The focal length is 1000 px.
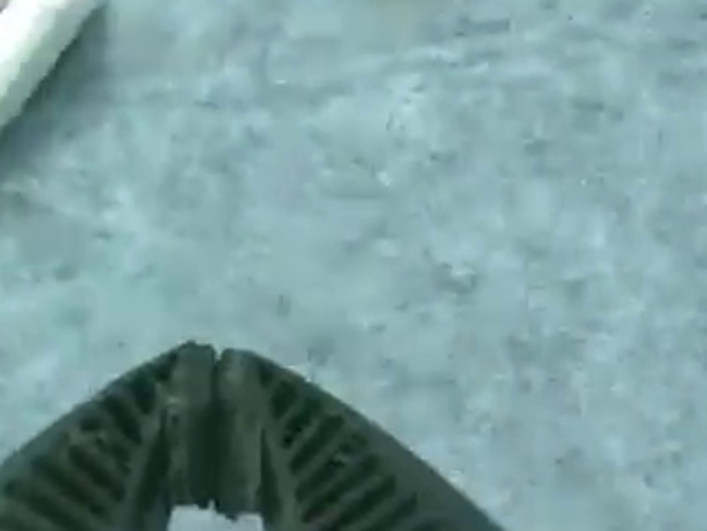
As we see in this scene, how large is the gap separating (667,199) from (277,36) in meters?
0.079

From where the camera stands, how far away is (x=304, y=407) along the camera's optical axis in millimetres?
112

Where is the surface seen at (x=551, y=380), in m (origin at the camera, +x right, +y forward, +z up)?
(0.037, 0.195, -0.022)

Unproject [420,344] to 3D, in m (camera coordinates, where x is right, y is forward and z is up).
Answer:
(0.013, 0.195, -0.015)

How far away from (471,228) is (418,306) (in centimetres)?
1.8

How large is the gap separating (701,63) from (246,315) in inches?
3.83

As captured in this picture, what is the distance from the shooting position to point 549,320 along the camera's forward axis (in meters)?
0.194

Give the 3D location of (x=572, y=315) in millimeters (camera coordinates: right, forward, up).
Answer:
(41, 194, -9)

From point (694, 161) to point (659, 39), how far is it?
0.024 meters

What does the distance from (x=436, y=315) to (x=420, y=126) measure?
36 mm

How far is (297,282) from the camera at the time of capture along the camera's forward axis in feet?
0.638

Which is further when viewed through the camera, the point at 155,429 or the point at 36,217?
the point at 36,217

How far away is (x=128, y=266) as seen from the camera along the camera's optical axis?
0.640 ft

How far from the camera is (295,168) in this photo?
192 millimetres

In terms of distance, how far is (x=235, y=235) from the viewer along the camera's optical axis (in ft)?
0.635

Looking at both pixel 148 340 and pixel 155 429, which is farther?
pixel 148 340

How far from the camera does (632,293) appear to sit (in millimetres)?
193

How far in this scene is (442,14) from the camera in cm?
18.7

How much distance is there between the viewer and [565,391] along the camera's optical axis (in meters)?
0.196

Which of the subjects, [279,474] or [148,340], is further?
[148,340]
